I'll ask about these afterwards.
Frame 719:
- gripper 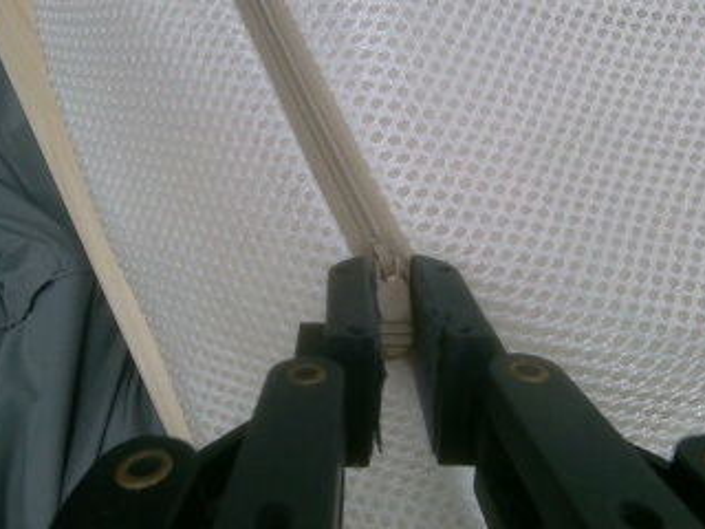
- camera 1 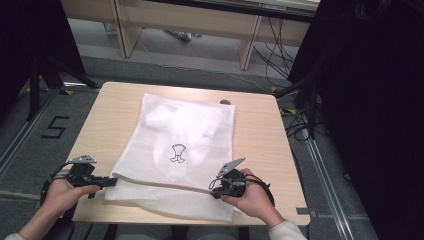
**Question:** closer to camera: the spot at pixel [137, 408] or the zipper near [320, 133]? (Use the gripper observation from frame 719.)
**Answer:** The zipper near [320, 133]

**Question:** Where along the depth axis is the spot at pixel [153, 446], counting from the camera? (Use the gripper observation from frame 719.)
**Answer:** About 6.0 cm

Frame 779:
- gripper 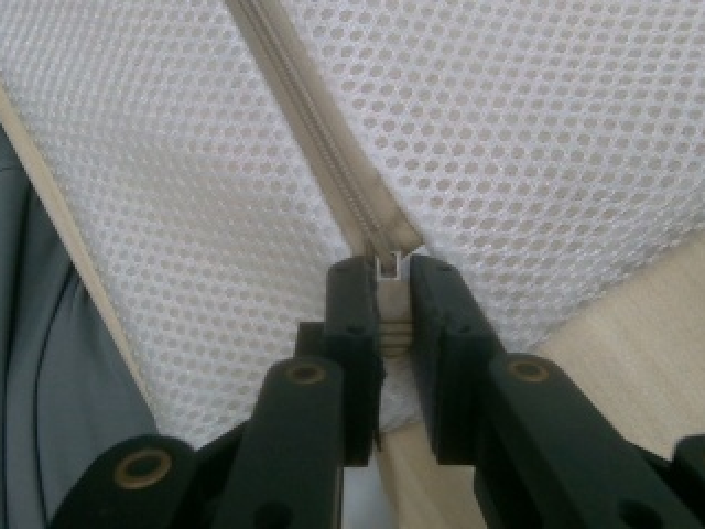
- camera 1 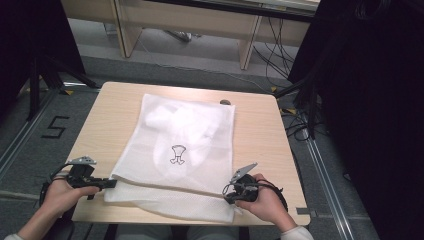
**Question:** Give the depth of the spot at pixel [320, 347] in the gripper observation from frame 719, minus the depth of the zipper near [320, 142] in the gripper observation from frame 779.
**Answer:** -3.7 cm

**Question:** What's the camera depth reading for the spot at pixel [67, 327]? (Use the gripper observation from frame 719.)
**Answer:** About 21.9 cm

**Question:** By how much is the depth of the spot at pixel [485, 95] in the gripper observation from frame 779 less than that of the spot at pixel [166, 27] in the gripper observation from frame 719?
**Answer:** 2.1 cm

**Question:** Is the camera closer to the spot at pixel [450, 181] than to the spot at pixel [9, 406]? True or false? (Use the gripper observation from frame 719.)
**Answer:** True

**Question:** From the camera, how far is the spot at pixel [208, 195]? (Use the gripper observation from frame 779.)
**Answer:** About 12.7 cm

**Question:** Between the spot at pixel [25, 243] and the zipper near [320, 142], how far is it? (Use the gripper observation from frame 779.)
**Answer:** About 16.7 cm

